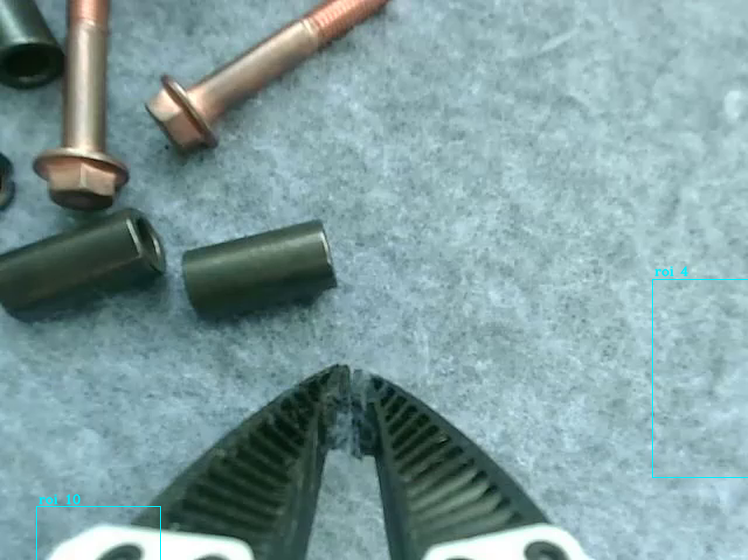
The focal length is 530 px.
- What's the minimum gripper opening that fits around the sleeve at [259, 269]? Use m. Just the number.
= 0.019
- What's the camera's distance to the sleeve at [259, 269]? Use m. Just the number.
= 0.127
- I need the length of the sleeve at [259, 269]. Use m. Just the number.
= 0.035
